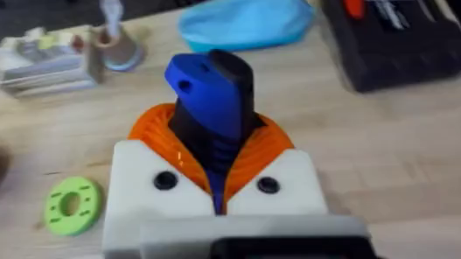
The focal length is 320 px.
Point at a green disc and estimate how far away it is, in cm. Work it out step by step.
Location: (68, 222)
Edge pixels: (67, 234), (78, 177)
Span in pixels = √((78 − 67)² + (234 − 177)²) = 58 px
Actual span ≈ 8.5 cm
Depth = focal length × actual span ÷ span in pixels = 320 × 8.5 ÷ 58 = 46.9 cm
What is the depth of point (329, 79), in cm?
54.4
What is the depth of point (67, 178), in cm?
54.0
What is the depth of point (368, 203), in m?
0.444
